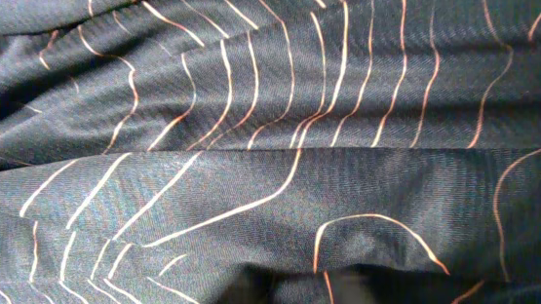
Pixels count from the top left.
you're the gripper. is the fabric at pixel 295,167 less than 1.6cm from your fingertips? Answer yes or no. no
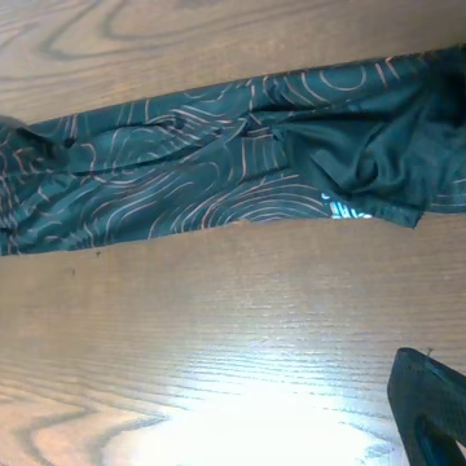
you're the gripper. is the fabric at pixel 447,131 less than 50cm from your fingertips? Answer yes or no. yes
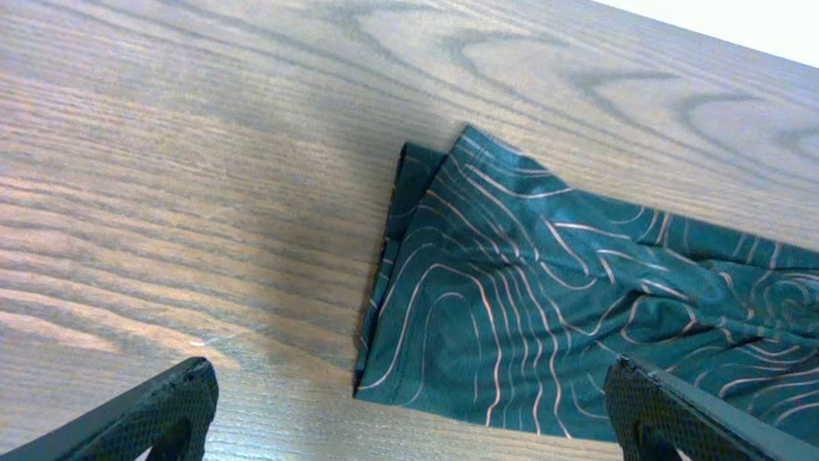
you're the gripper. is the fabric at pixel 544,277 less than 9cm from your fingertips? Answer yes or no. no
